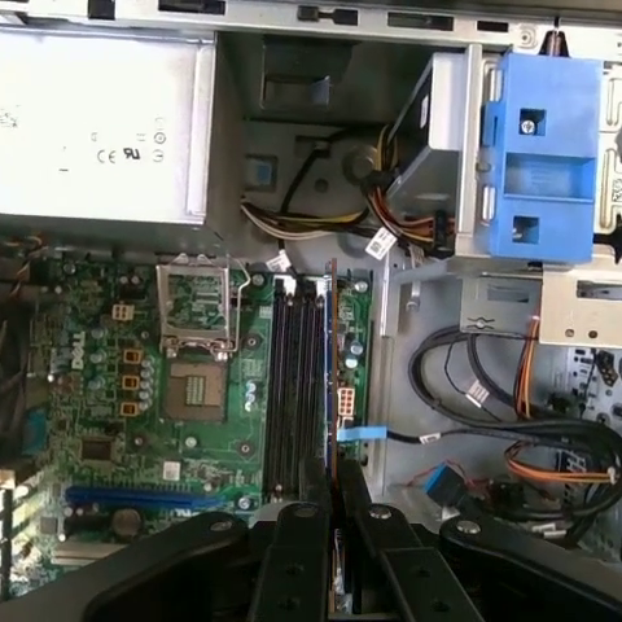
Physically, the blue drive bracket is about 3 inches in length.
The blue drive bracket is at a depth of 8 inches.
